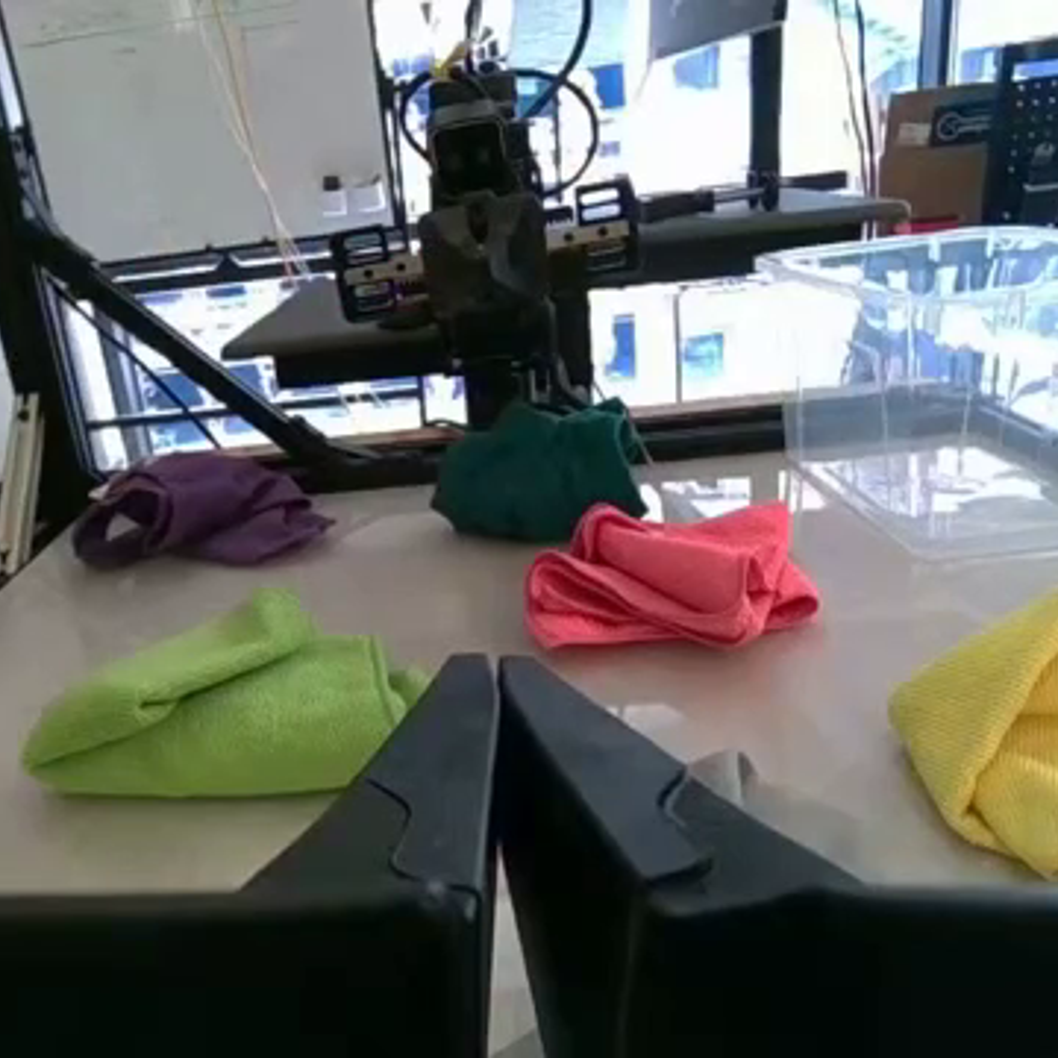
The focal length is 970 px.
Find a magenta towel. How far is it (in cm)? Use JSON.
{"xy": [697, 583], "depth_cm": 45.5}
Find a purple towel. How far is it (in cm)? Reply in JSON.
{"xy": [213, 509], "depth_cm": 64.9}
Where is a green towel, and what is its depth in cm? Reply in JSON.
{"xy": [254, 706], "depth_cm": 39.2}
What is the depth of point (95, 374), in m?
0.789
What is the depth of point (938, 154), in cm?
205.7
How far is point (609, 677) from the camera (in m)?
0.452
